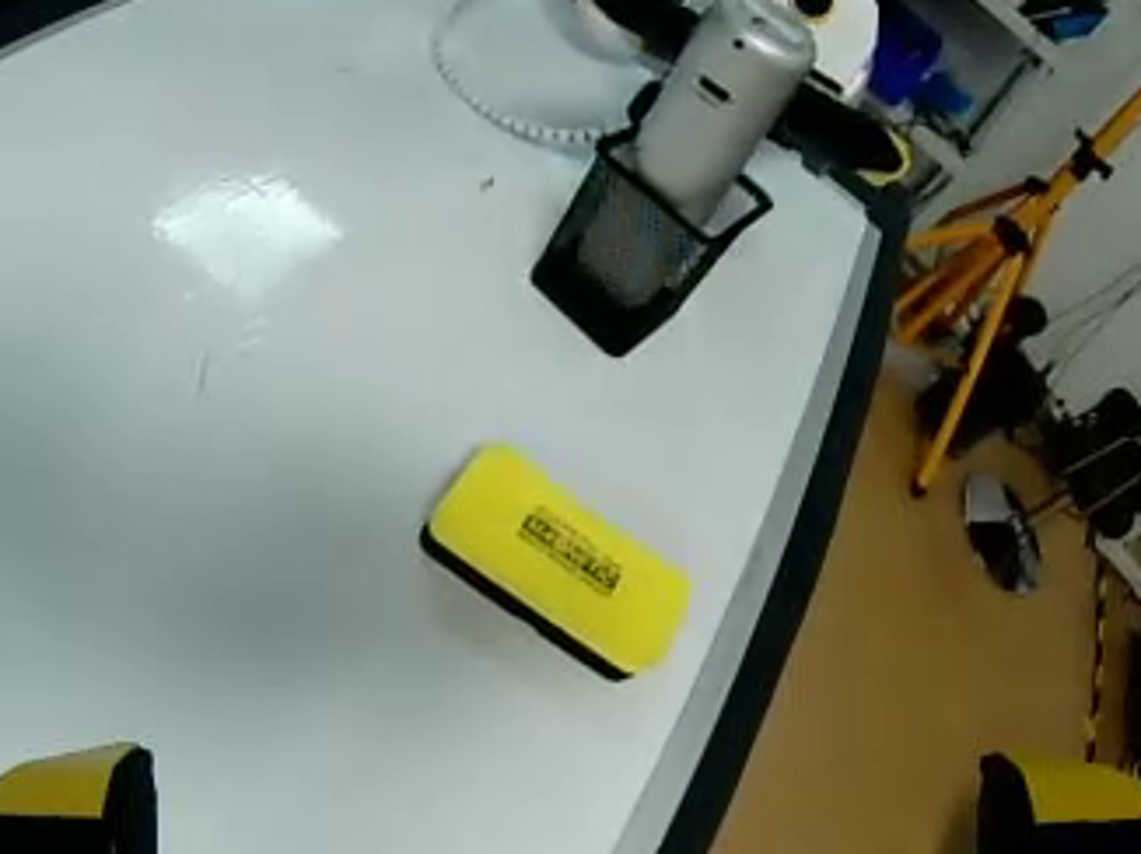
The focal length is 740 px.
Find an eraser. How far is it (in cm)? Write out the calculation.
Pixel: (558, 558)
Edge pixels: (451, 484), (669, 648)
Size in the image = √((669 − 451)² + (648 − 484)²) = 273 px
Physical size ≈ 11.1 cm
Distance from the camera = focal length × physical size / size in the image = 740 × 11.1 / 273 = 30.1 cm
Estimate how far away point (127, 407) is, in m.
0.28
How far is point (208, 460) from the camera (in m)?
0.28
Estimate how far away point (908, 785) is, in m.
1.28
